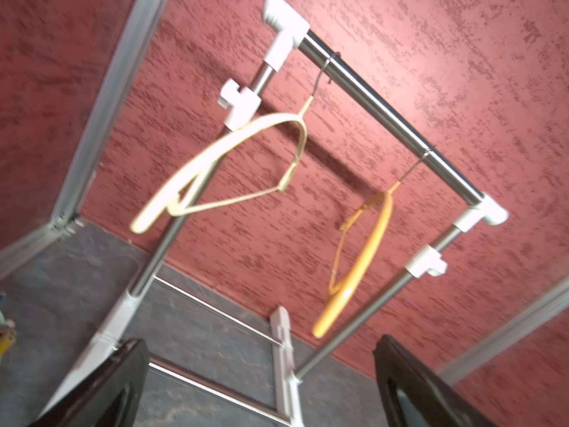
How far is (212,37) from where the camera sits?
1.374ft

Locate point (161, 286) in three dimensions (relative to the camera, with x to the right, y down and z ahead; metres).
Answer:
(-0.267, 0.147, 0.493)

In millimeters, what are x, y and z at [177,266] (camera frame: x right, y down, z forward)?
(-278, 128, 591)

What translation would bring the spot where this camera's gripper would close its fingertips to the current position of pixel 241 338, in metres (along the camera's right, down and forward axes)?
(-0.090, 0.217, 0.443)

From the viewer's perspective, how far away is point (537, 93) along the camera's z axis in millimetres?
532

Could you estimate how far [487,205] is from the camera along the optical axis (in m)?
0.406

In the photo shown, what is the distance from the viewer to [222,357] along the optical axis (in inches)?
18.57

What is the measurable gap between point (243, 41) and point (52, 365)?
0.555 meters

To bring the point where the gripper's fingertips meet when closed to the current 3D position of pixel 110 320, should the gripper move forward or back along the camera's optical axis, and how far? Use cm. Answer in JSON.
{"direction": "forward", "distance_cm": 24.3}

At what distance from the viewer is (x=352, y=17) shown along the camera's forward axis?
17.24 inches

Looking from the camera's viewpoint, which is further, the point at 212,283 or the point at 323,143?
the point at 212,283

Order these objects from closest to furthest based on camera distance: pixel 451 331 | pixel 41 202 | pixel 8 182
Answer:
pixel 8 182 < pixel 41 202 < pixel 451 331

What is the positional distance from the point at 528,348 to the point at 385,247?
0.533 m

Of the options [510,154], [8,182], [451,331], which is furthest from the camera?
[451,331]

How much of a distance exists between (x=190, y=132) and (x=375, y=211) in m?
0.457

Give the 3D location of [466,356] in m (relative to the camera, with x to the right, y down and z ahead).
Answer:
(0.586, 0.437, 0.853)

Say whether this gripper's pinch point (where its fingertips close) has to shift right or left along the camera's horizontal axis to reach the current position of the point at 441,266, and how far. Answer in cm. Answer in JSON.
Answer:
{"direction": "right", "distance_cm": 26.9}

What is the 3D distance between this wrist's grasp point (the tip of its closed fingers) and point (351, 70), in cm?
31.6

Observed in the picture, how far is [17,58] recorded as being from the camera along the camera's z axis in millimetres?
232

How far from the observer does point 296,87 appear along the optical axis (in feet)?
1.540

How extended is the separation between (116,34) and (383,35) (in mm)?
465

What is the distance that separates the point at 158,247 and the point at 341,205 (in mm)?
412

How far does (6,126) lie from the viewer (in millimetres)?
261

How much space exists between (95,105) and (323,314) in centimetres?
50.3

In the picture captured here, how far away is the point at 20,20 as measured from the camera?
0.707ft

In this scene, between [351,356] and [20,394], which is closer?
[20,394]

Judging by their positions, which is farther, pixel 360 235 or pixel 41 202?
pixel 360 235
